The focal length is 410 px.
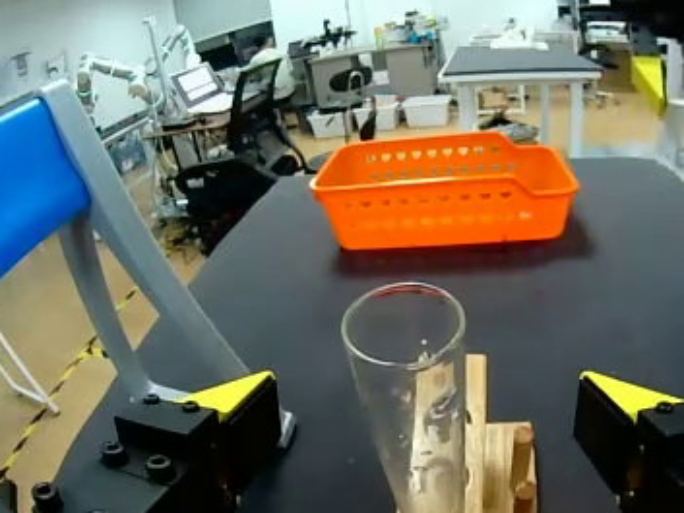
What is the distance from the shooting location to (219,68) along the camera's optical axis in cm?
546.9

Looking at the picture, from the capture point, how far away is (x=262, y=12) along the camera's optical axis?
4892mm

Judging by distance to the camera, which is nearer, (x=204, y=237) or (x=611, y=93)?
(x=204, y=237)

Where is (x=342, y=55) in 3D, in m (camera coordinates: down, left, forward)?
(-1.875, 0.061, 3.536)

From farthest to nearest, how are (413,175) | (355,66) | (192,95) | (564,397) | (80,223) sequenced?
(355,66) → (192,95) → (413,175) → (564,397) → (80,223)

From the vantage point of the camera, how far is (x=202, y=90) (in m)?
2.057

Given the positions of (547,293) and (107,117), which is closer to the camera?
(547,293)

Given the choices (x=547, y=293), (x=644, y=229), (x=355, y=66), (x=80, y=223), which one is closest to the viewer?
(x=80, y=223)

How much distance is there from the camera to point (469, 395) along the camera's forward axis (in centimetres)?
18.9

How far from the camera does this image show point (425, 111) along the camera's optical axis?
3394 millimetres

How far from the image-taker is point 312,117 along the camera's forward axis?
3685 millimetres

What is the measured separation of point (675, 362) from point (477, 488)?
7.65 inches

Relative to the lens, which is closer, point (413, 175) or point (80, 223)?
point (80, 223)

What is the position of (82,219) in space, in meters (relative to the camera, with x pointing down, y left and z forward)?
(-0.020, 0.169, 0.226)

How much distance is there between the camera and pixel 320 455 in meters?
0.270

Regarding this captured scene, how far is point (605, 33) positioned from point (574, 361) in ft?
16.978

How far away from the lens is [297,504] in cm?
24.0

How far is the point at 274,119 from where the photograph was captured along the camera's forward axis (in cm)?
180.6

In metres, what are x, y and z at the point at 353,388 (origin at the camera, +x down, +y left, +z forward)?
(0.105, -0.007, 0.318)

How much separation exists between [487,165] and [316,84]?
3.604 metres

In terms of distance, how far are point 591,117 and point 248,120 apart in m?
3.097

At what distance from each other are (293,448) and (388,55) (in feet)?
12.223

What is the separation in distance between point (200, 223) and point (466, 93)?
4.757 feet
